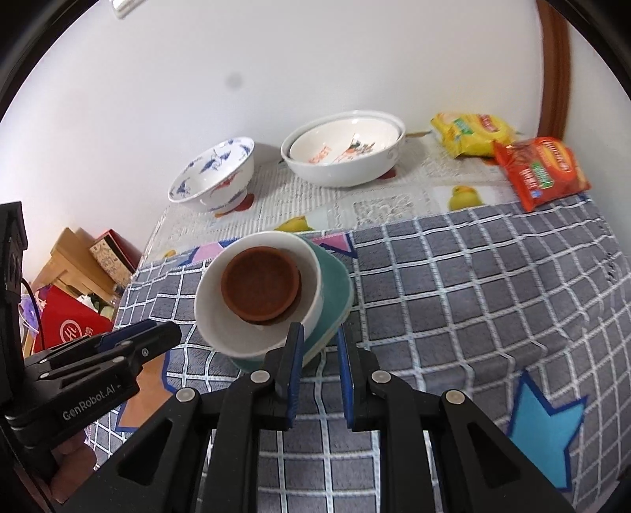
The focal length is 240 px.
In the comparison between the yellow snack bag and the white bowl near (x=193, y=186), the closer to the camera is the yellow snack bag.
